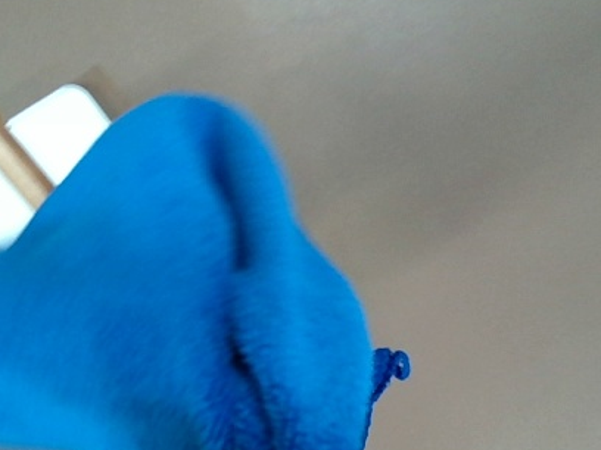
Which is the more distant of the cloth at pixel (149, 340) and the surface at (354, 58)?
Answer: The surface at (354, 58) is the farther one.
How far from the camera would you say the surface at (293, 127) is?
Answer: I'd say 36.9 cm.
Can you estimate how far the cloth at pixel (149, 340) is from the surface at (150, 286)?
Answer: Around 1.4 cm.
